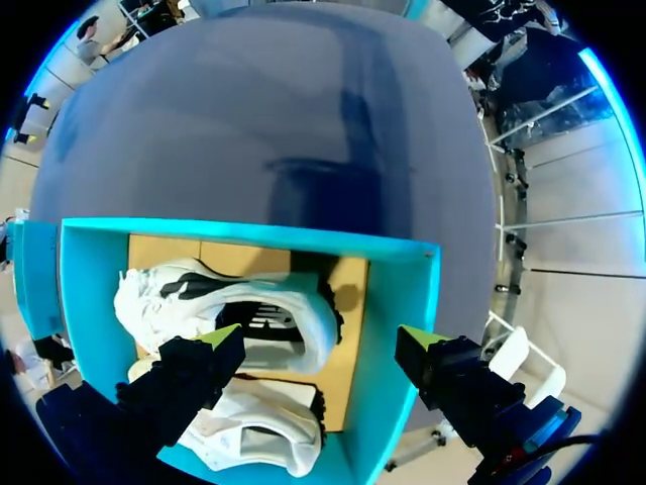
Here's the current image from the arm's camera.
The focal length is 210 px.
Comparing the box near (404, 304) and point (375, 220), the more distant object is point (375, 220).
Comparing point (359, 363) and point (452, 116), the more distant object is point (452, 116).
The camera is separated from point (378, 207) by 26 cm.
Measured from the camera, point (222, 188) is 25 cm away.
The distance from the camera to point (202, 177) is 25 cm.
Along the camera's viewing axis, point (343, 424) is 25 cm out.
